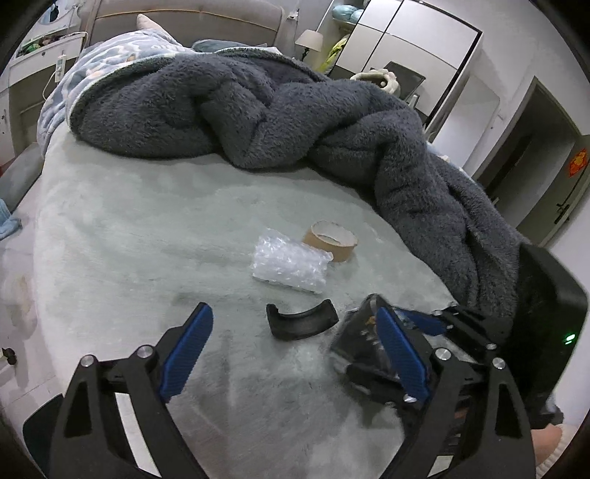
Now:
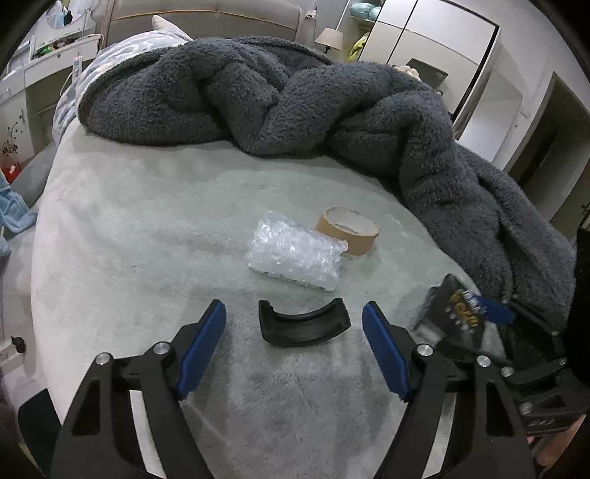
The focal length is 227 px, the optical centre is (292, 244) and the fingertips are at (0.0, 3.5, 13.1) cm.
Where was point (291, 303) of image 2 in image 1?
[289, 305]
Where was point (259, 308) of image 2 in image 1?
[267, 310]
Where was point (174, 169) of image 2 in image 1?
[172, 184]
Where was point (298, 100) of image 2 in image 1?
[286, 119]
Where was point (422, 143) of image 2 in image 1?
[397, 160]
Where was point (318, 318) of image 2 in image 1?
[312, 316]
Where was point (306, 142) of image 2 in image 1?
[291, 157]
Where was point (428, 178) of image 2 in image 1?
[401, 190]
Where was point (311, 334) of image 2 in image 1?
[307, 329]
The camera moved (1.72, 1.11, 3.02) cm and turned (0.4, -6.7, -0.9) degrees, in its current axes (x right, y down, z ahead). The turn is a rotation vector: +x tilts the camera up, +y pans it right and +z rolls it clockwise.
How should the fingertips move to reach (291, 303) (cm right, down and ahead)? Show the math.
Same point in image 1: (289, 305)
Lens distortion: small
Corrected for the turn = (289, 305) rotated by (-0.4, 6.7, 0.9) degrees = (315, 307)
Disparity in x = 315 - 291 = 24 px
Pixels from centre = 315 - 292 = 23 px
Depth = (focal length * move right - pixels from centre * move ahead) / disparity = (227 * 1.72 - 23 * 3.02) / 24 = (390.44 - 69.46) / 24 = 320.98 / 24 = 13.4 cm
Right of the camera ≈ -0.1 cm
Down from the camera ≈ 3.6 cm
From the fingertips = (right, down, depth) - fingertips = (-0.1, 3.6, 13.4) - (0.0, 3.5, 13.1) = (-0.1, 0.1, 0.3) cm
Would closing now pinch that exact spot? yes
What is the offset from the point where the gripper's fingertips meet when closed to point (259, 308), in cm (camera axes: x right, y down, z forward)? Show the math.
Same point in image 1: (267, 310)
Lens distortion: small
Corrected for the turn = (267, 310) rotated by (-0.4, 6.7, 0.9) degrees = (293, 311)
Disparity in x = 293 - 259 = 34 px
Pixels from centre = 293 - 292 = 1 px
Depth = (focal length * move right - pixels from centre * move ahead) / disparity = (227 * 1.72 - 1 * 3.02) / 34 = (390.44 - 3.02) / 34 = 387.42 / 34 = 11.4 cm
Right of the camera ≈ -1.7 cm
Down from the camera ≈ 3.4 cm
From the fingertips = (right, down, depth) - fingertips = (-1.7, 3.4, 11.4) - (0.0, 3.5, 13.1) = (-1.7, -0.1, -1.7) cm
Would closing now pinch that exact spot? yes
